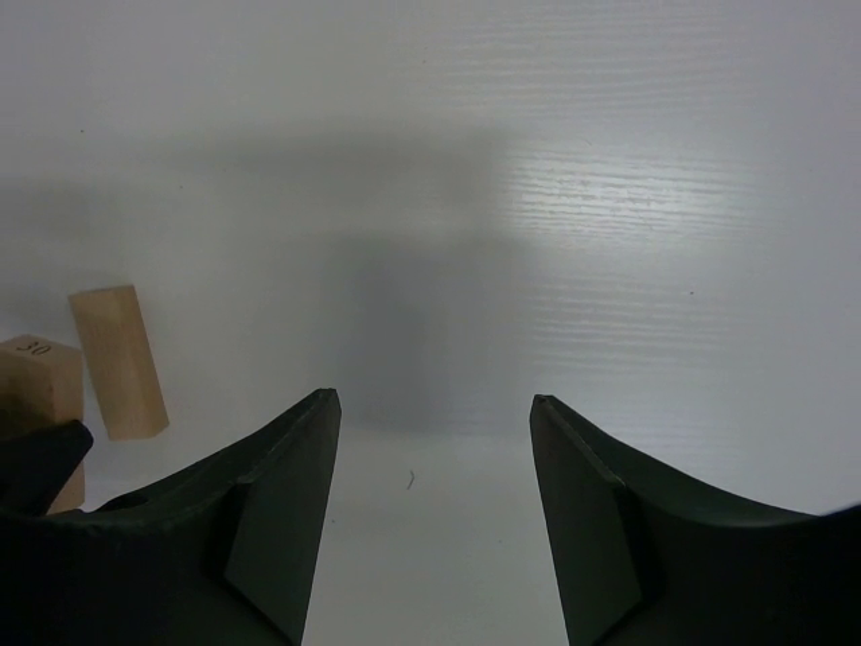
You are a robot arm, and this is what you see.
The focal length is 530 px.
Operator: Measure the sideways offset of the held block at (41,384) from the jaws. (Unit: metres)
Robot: Looks like 0.14 metres left.
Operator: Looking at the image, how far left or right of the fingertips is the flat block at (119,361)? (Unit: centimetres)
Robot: That's 15 centimetres left.
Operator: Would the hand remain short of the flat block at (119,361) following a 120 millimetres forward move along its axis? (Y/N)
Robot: N.
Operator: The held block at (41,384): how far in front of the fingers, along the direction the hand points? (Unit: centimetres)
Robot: 3 centimetres along the approach axis.
